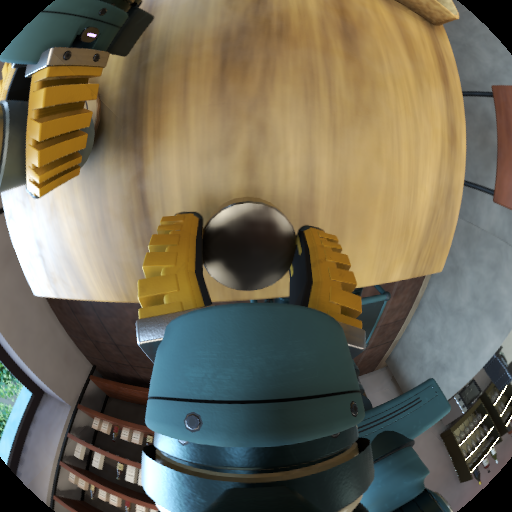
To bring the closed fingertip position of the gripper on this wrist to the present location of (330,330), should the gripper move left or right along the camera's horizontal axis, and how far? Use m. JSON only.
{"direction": "right", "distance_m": 0.024}

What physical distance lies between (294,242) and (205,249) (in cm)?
5.4

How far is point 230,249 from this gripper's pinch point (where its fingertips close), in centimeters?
1.2

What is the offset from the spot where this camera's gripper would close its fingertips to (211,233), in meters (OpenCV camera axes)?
(-0.022, -0.008, -0.008)

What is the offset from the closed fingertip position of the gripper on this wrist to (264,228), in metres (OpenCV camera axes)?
(0.009, -0.011, -0.007)

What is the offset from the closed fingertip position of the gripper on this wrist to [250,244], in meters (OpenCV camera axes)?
(0.001, -0.002, -0.003)

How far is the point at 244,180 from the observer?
14.7 cm

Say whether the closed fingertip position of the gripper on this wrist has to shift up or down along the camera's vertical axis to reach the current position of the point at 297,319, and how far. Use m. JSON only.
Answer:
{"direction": "down", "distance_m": 0.020}

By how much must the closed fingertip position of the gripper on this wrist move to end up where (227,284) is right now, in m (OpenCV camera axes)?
(-0.015, 0.023, 0.008)

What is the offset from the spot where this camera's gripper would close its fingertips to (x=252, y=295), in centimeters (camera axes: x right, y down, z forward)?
(0.0, 4.5, 7.9)

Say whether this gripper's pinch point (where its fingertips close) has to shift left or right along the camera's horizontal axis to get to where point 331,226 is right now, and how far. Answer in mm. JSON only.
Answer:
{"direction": "right", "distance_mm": 74}

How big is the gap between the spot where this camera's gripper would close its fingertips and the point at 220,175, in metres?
0.068

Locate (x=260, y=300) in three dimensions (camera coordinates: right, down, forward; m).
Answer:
(0.027, 0.264, 1.145)

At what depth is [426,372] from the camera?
43.86 inches

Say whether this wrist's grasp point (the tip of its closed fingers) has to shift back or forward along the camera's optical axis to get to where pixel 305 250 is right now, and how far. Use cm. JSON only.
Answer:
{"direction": "back", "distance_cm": 1.7}

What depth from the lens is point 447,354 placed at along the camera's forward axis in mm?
925

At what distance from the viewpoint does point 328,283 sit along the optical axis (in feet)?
0.266

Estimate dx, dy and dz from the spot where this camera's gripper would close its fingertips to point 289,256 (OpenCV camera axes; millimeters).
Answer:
(25, 5, 3)

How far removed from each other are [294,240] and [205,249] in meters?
0.054

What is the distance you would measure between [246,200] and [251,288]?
0.057 metres
